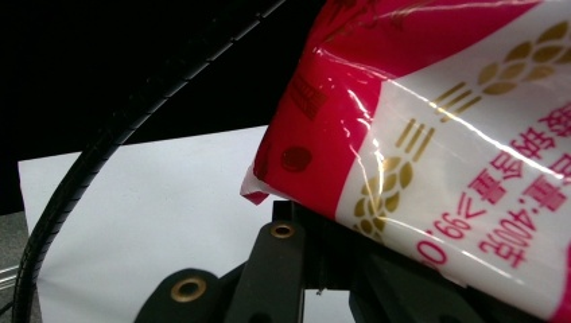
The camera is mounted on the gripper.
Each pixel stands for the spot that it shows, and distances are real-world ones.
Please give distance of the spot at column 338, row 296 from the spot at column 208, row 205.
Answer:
158mm
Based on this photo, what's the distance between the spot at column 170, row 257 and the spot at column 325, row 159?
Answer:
222mm
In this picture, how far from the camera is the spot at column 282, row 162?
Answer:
71mm
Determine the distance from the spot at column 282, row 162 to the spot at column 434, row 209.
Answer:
34mm
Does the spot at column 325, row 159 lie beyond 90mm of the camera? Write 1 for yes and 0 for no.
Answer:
0
